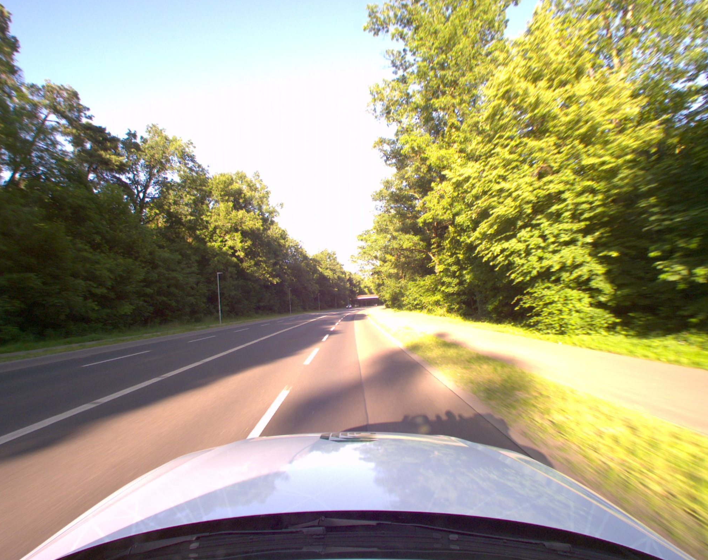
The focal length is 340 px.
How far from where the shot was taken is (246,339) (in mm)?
15917

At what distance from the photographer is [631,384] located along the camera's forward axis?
236 inches

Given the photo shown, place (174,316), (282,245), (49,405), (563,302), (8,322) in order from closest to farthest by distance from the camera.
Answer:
(49,405) < (563,302) < (8,322) < (174,316) < (282,245)

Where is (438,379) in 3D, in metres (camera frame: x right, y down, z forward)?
(1.74, 2.05, 7.03)

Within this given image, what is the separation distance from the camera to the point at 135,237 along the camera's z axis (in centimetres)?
2616

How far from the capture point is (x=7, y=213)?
1458 cm

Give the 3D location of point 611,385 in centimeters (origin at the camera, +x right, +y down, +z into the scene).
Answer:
(443, 182, 595)

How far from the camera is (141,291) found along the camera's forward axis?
82.6 ft

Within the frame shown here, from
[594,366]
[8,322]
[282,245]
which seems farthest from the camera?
[282,245]

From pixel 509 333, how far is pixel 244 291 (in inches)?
1678

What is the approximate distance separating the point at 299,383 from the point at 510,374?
4204 mm

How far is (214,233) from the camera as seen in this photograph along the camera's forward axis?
44502 mm

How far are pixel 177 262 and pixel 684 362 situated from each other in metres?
39.5

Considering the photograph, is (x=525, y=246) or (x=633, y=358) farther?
(x=525, y=246)

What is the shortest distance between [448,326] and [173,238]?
35.8 metres

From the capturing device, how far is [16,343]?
1573 centimetres

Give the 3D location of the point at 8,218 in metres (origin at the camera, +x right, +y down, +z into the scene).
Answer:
(-15.11, -2.65, 14.67)

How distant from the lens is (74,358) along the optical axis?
10334 millimetres

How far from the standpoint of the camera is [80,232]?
824 inches

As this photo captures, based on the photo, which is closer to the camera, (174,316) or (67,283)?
(67,283)

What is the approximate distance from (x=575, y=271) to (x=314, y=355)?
29.8 feet

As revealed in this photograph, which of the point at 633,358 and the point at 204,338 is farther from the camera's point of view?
the point at 204,338

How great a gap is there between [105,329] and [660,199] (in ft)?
92.5
